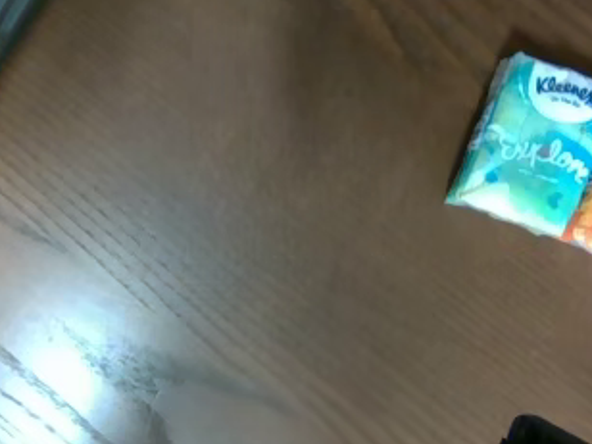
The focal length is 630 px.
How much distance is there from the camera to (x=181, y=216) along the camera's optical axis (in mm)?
319

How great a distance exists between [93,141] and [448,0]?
0.625 ft

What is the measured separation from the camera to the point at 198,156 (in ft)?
1.041

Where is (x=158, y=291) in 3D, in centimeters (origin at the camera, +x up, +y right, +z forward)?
(-3.6, -7.3, 32.1)

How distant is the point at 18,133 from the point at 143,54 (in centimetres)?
7.6

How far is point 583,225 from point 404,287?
0.086m

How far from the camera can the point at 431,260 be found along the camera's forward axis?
13.31 inches

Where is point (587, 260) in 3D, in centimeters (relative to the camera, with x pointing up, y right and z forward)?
(-2.0, 14.7, 34.8)

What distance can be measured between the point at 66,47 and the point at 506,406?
11.69 inches

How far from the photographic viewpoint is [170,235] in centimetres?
31.9

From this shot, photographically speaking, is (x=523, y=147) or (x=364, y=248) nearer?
(x=523, y=147)

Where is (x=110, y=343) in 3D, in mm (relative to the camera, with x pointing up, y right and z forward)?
(-64, -99, 320)

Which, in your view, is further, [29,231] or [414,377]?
[414,377]

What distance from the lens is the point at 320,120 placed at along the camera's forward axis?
323 millimetres

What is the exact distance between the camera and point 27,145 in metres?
0.305

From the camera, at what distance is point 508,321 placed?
13.65 inches

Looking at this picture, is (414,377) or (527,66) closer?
(527,66)

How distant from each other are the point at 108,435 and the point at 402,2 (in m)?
0.271

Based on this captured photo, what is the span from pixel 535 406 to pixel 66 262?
260 millimetres

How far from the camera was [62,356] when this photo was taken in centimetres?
31.7

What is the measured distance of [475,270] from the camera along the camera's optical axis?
34.2cm
